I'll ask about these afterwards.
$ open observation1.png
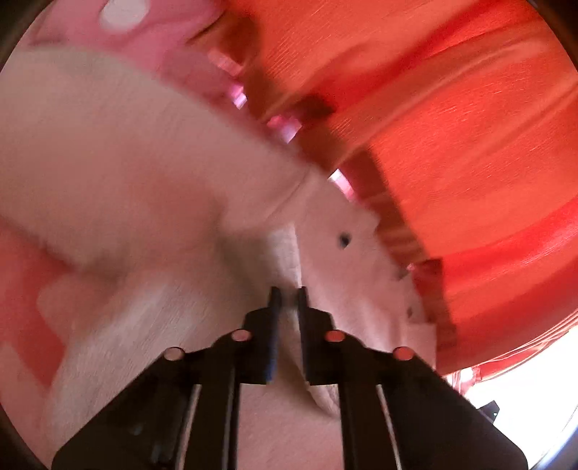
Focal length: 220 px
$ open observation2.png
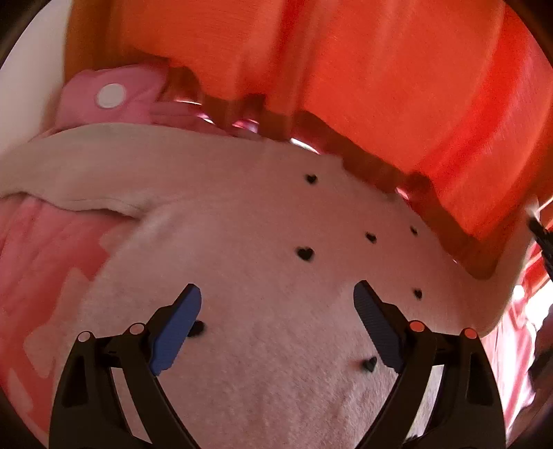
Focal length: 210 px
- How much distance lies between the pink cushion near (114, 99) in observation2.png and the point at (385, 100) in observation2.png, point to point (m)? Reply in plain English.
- Just about 0.398m.
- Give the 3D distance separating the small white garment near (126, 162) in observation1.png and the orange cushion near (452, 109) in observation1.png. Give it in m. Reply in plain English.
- Straight line: 0.293m.
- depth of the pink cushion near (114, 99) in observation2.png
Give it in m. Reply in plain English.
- 0.202m from the camera.
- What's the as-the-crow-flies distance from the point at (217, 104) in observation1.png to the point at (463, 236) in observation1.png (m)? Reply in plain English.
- They're about 0.365m apart.
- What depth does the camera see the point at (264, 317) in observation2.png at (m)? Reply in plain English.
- Depth: 0.171m.
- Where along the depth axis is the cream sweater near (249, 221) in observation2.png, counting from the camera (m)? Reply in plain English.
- Somewhere near 0.234m.
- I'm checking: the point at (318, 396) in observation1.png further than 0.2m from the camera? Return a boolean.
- false
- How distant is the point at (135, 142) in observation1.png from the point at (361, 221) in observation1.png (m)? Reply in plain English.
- Around 0.246m.
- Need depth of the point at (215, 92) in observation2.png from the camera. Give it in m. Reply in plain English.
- It's 0.268m away.
